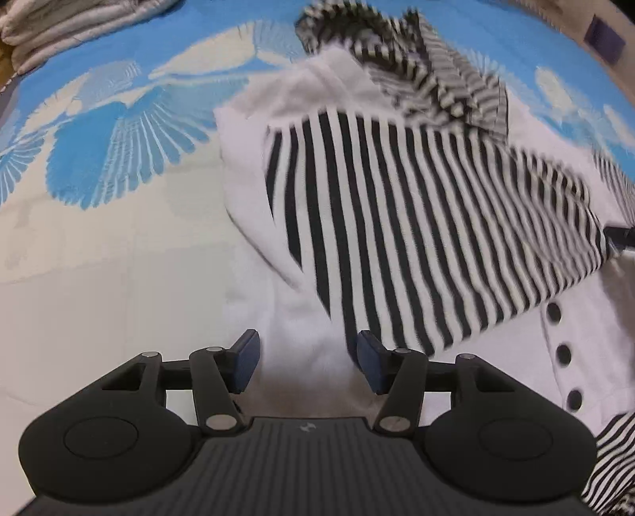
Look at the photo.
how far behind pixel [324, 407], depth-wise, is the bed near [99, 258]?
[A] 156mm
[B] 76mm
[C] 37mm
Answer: [C]
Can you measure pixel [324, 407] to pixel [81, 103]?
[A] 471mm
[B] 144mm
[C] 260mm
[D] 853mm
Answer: [A]
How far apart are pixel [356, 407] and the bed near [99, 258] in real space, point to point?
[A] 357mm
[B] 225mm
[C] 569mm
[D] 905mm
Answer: [B]
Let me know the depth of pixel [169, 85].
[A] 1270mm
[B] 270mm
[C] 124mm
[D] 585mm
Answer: [B]
